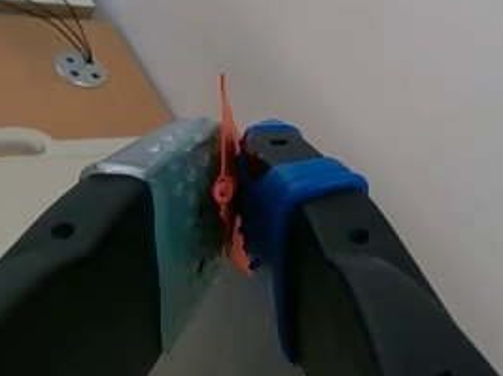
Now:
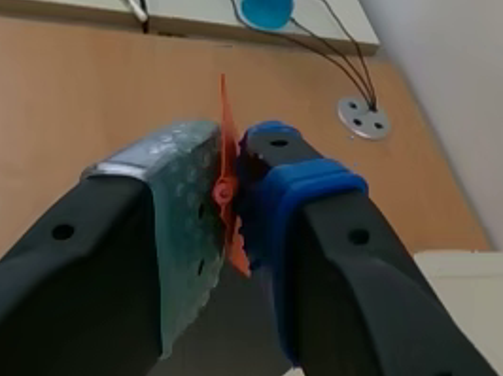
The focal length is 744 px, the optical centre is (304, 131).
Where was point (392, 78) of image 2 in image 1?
[107, 35]
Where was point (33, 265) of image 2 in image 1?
on the gripper
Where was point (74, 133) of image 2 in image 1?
out of view
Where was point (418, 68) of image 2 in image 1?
[131, 25]
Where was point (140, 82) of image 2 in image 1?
out of view
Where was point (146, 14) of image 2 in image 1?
out of view
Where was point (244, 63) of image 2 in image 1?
out of view
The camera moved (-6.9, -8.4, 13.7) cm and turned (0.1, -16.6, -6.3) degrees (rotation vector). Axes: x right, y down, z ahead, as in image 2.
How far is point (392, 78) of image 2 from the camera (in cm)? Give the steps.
In image 1: (107, 35)
Lens distortion: small
With the camera's turn undone = (107, 35) rotated by (-0.1, 16.6, 6.3) degrees = (338, 31)
Disparity in x = 338 - 392 = -54 px
Pixels from centre = 338 - 304 = 34 px
Depth = (focal length * move right - pixels from centre * move ahead) / disparity = (744 * (-6.9) - 34 * 13.7) / (-54) = (-5133.6 - 465.8) / (-54) = -5599.4 / (-54) = 103.7 cm
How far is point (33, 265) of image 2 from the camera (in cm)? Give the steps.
In image 1: it moves with the camera, so can't triangulate
Depth by eye ~ 8.1 cm
